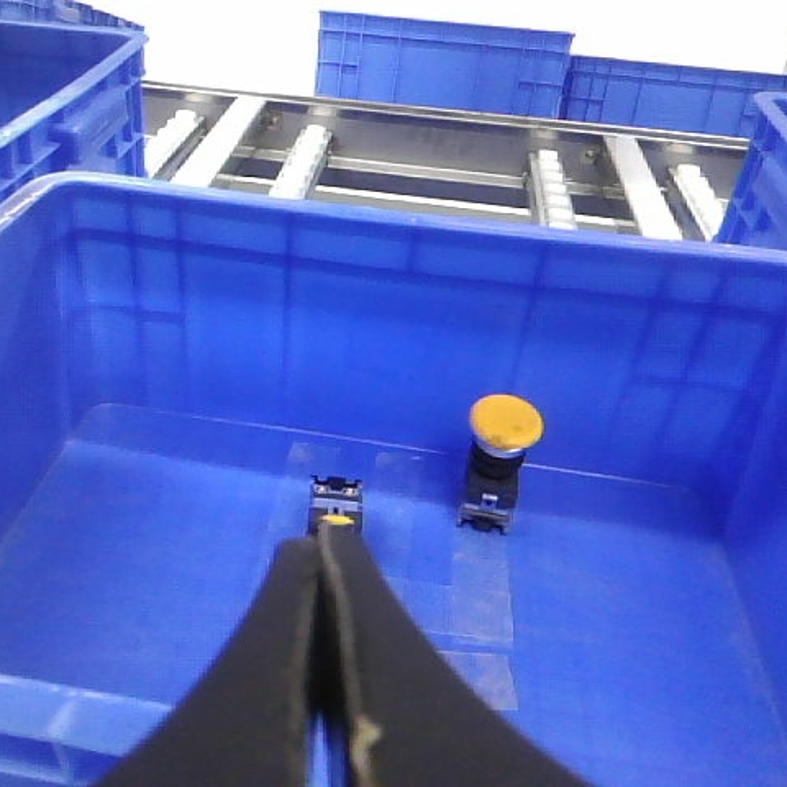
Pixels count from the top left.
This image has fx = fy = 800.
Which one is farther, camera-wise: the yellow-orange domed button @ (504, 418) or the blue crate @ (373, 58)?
The blue crate is the farther one.
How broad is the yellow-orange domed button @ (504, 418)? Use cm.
I'd say 4 centimetres.
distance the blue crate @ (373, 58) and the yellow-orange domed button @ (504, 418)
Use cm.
Approximately 87 centimetres.
